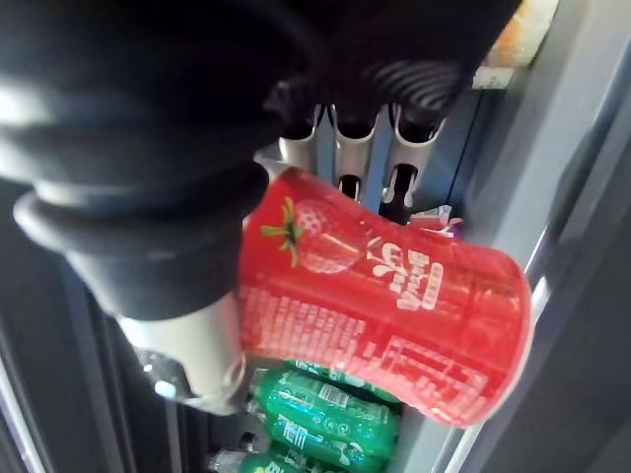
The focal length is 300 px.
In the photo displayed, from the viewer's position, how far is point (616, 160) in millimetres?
108

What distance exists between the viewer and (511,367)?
9.1 centimetres

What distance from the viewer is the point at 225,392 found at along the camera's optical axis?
0.085 m

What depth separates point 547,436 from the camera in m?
0.175

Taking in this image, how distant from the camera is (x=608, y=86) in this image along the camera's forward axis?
11.3 centimetres

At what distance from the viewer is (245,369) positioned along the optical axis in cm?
9.1

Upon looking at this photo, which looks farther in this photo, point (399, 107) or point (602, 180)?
point (602, 180)

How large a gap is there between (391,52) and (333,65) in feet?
0.040

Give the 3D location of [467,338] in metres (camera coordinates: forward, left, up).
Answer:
(0.091, -0.049, -0.028)

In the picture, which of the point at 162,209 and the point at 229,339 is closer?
the point at 162,209

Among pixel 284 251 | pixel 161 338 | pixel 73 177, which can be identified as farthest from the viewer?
pixel 284 251

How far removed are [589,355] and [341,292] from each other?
14.7 cm

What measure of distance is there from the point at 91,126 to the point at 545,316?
19.1 centimetres

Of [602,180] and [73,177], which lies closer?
[73,177]

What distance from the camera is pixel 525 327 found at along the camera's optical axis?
0.093 m

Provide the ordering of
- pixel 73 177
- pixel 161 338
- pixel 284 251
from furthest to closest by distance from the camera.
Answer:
pixel 284 251 > pixel 161 338 > pixel 73 177

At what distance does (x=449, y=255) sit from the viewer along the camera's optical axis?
0.331 ft

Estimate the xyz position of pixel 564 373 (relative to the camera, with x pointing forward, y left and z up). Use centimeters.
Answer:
(15.6, -13.6, -6.7)

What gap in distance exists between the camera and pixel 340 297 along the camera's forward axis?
90mm

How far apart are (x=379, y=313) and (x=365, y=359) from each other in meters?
0.017

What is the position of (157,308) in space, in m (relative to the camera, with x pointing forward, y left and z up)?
(0.063, 0.031, -0.013)

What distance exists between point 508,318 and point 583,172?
8.4 centimetres

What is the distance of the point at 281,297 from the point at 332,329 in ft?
0.063
